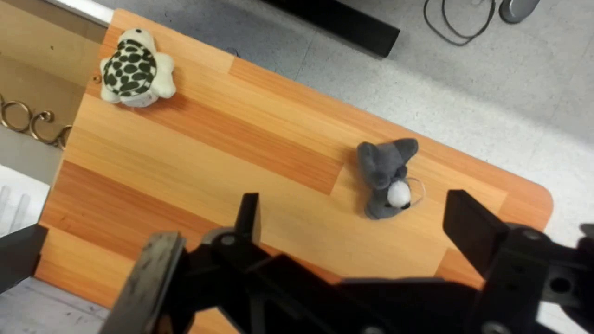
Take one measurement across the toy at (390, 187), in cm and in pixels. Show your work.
Real size ~ 5.9 cm
Endpoints: (387, 142), (393, 216)
Size in the image = sqrt((393 - 387)**2 + (216 - 142)**2) = 74 px
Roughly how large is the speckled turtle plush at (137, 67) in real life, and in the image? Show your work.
Real size ~ 6.1 cm
Endpoints: (136, 28), (138, 106)
Size in the image = sqrt((138 - 136)**2 + (106 - 28)**2) = 78 px
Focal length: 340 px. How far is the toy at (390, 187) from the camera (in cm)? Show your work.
Distance = focal length * real size / size in the image = 340 * 5.9 / 74 = 27.1 cm
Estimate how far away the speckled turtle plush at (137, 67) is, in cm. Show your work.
Distance = focal length * real size / size in the image = 340 * 6.1 / 78 = 26.6 cm
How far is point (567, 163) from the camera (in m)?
0.87
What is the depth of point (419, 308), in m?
0.09
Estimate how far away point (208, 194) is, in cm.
29.4
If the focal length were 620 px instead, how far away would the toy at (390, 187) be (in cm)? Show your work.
Distance = focal length * real size / size in the image = 620 * 5.9 / 74 = 49.4 cm
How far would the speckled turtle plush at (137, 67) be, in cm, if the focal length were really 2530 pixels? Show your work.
Distance = focal length * real size / size in the image = 2530 * 6.1 / 78 = 197.9 cm
